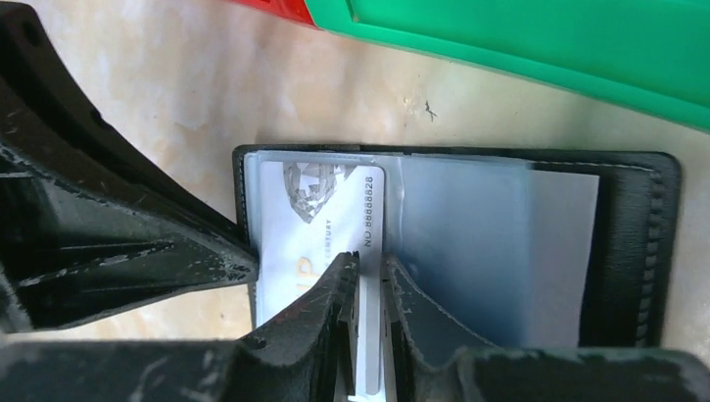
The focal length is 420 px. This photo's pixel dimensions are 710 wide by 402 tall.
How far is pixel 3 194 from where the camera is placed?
138 millimetres

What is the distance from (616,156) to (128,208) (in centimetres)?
15.0

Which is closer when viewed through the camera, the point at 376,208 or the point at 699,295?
the point at 699,295

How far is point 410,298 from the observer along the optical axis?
0.323ft

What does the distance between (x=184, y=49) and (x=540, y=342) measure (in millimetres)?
204

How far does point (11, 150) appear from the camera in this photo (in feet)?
0.395

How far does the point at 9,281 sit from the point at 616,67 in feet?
0.598

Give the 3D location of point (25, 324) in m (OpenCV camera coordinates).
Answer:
(-0.116, 0.043, 0.154)

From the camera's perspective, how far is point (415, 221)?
0.142m

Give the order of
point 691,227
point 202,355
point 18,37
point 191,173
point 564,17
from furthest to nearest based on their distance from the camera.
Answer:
point 191,173 > point 18,37 > point 691,227 > point 564,17 > point 202,355

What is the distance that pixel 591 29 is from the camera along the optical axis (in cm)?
7.6

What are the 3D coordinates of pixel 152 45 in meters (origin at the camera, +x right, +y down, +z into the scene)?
(-0.107, -0.082, 0.229)

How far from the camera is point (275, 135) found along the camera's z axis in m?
0.183

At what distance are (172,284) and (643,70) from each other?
0.559 feet

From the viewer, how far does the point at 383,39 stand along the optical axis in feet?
0.365

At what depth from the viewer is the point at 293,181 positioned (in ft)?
0.541

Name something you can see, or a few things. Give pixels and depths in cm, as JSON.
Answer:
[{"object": "white credit card", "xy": [310, 226], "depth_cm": 16.2}]

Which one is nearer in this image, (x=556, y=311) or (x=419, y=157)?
(x=556, y=311)
